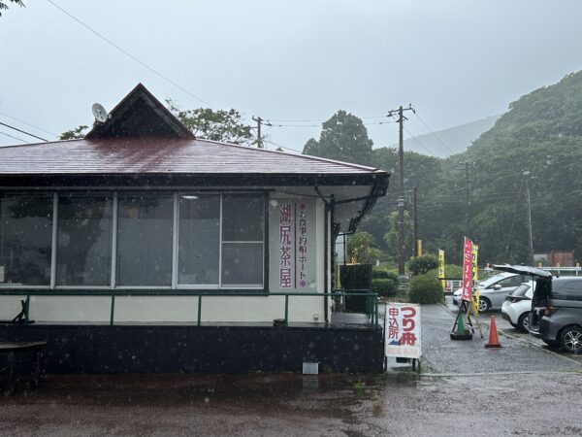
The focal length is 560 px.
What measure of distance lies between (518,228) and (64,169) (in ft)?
187

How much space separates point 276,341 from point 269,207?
260 cm

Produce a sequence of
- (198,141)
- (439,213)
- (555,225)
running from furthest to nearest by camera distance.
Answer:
(439,213), (555,225), (198,141)

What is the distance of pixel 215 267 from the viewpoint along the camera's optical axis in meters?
10.4

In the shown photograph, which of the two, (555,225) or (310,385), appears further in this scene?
(555,225)

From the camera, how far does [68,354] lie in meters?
9.41

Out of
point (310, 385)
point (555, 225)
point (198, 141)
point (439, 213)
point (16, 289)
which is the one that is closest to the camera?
point (310, 385)

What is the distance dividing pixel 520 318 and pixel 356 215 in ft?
18.3

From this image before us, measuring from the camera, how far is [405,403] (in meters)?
7.59

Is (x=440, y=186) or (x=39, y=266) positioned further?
(x=440, y=186)

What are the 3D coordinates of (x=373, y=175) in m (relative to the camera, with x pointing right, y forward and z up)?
(1.49, 10.02, 0.78)

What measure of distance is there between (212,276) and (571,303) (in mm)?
7899

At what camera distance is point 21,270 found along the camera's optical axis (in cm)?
1052

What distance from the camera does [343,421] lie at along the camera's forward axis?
6.66 m

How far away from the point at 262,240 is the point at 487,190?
58830mm

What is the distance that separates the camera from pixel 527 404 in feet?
24.7

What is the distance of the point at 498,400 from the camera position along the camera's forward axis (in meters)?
7.74

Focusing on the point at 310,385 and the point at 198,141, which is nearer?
the point at 310,385

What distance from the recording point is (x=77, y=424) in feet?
21.7

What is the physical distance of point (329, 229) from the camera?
11.5 meters

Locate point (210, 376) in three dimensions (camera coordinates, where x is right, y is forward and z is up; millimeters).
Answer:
(-1337, 9211, -2603)

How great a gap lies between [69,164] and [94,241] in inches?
61.7

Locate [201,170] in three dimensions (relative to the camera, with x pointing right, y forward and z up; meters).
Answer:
(-1.62, 10.08, 0.87)
